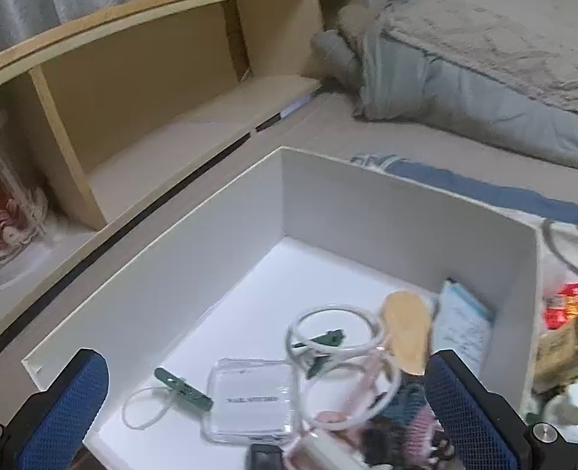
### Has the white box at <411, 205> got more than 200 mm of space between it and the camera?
yes

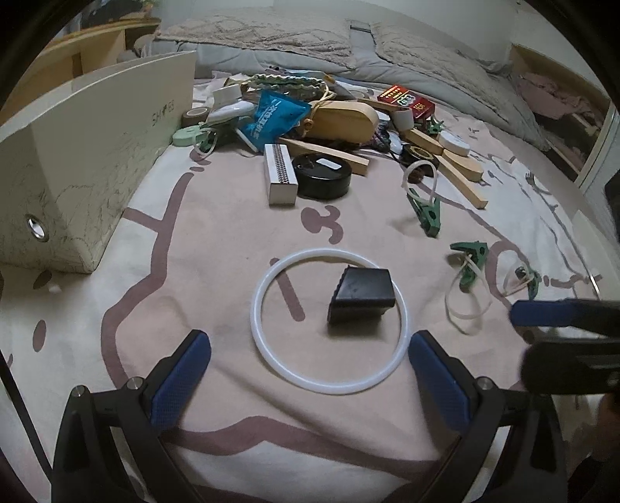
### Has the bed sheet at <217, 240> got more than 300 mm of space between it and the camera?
no

